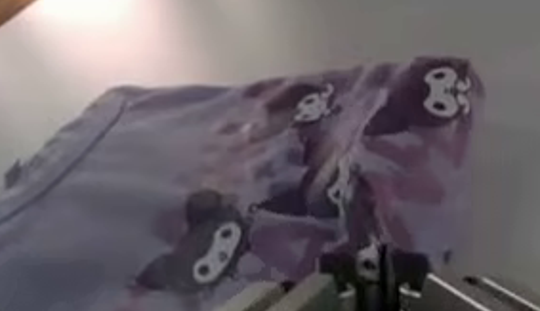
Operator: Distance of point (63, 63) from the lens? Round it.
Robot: 60 centimetres.
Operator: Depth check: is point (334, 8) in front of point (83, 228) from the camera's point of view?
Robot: No.
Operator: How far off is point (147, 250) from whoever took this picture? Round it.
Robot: 30 centimetres.
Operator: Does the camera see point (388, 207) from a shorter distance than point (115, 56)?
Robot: Yes.
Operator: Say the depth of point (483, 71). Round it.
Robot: 33 centimetres.
